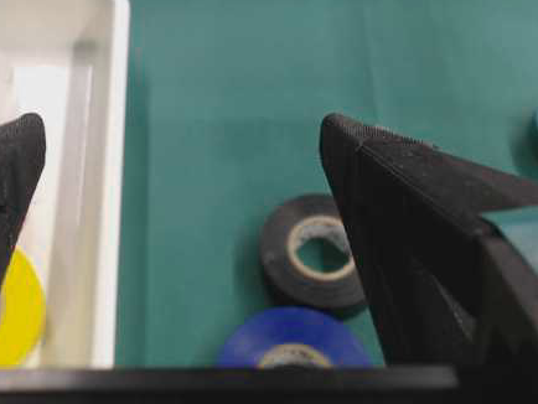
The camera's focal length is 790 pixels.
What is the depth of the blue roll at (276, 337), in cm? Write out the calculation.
Physical size ≈ 6.0 cm
Opposite edges: (229, 337), (353, 337)
Apparent size = 353 - 229 = 124 px
Depth = focal length * physical size / apparent size = 790 * 6.0 / 124 = 38.2 cm
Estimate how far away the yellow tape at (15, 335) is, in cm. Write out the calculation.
Physical size ≈ 2.2 cm
Opposite edges: (2, 309), (44, 323)
Apparent size = sqrt((44 - 2)^2 + (323 - 309)^2) = 44 px
Depth = focal length * physical size / apparent size = 790 * 2.2 / 44 = 39.5 cm
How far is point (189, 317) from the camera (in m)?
0.413
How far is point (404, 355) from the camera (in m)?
0.124
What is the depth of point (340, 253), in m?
0.432
